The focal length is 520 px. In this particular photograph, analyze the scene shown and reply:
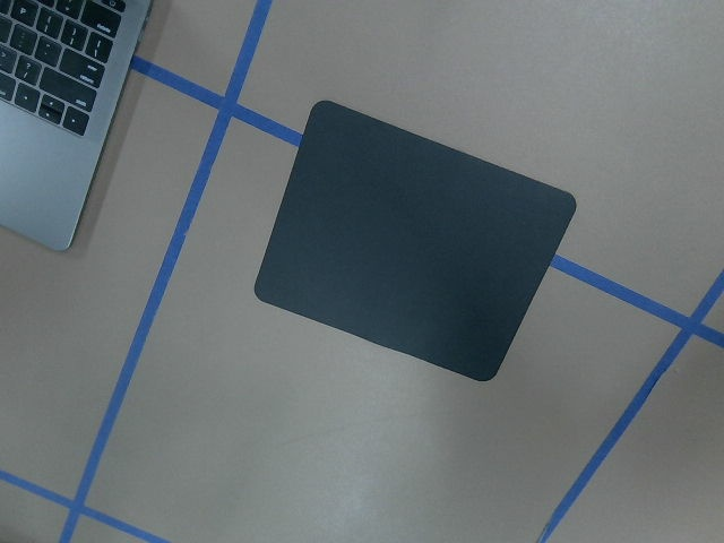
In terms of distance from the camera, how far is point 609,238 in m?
0.393

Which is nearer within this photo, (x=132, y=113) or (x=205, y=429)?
(x=132, y=113)

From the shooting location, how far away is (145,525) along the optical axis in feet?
1.598

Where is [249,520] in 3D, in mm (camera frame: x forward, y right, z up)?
(478, -104, -231)

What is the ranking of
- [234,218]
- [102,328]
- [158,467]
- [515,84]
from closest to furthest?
[515,84], [234,218], [102,328], [158,467]

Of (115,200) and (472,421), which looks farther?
(472,421)

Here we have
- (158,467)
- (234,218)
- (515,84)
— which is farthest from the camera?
(158,467)

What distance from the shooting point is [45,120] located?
15.23 inches

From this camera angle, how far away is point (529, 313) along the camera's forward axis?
16.22 inches

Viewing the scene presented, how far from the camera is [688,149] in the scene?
373 millimetres

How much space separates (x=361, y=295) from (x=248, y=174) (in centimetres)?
12.8

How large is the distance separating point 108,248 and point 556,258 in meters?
0.352

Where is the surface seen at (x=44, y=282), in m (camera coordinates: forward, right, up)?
(0.428, -0.261, -0.010)

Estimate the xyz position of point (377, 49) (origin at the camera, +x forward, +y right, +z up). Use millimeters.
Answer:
(367, 10, 155)

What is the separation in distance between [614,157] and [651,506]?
30.3 centimetres

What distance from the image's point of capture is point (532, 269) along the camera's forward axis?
1.319 feet

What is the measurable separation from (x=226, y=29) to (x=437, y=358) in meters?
0.294

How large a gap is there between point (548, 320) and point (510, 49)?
0.205 meters

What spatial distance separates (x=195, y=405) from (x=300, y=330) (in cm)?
11.8

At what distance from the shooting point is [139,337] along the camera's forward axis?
0.437m

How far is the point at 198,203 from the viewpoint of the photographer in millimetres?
404

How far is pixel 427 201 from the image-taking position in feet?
1.290
